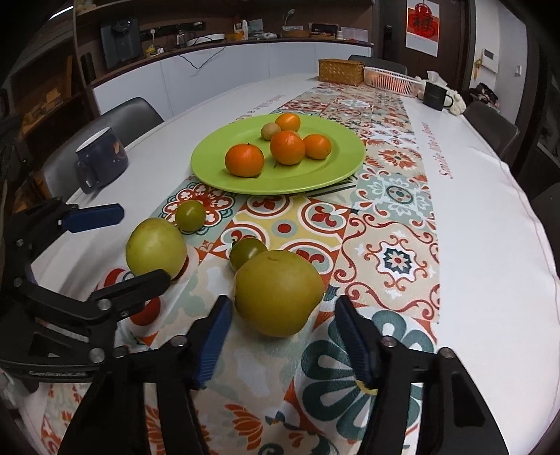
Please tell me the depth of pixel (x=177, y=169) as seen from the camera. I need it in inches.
10.3 inches
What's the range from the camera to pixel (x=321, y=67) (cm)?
60.0 centimeters
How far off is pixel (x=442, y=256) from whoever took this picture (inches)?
6.1 inches
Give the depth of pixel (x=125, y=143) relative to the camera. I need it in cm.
39.3 centimeters
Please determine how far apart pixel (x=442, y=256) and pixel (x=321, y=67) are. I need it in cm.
79.6 centimeters
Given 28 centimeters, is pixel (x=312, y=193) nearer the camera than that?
Yes
